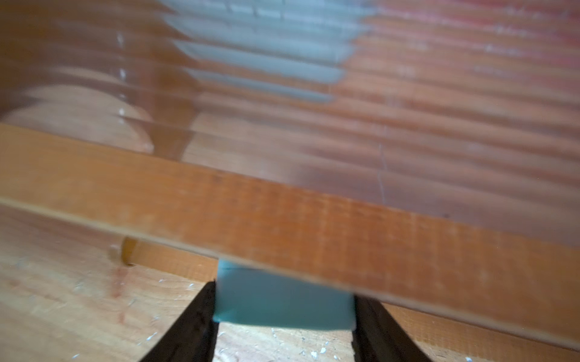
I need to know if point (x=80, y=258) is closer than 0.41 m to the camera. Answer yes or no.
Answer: yes
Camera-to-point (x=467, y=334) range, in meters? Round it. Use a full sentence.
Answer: The depth of point (x=467, y=334) is 0.17 m.
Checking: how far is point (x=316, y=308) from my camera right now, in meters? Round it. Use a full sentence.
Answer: The distance from the camera to point (x=316, y=308) is 0.08 m.
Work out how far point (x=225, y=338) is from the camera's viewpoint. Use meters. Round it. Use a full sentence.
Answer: The image puts point (x=225, y=338) at a depth of 0.18 m.
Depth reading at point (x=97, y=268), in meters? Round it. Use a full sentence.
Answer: The z-distance from the camera to point (x=97, y=268) is 0.20 m.
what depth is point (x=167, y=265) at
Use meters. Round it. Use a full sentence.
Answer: From where the picture was taken, point (x=167, y=265) is about 0.17 m away.
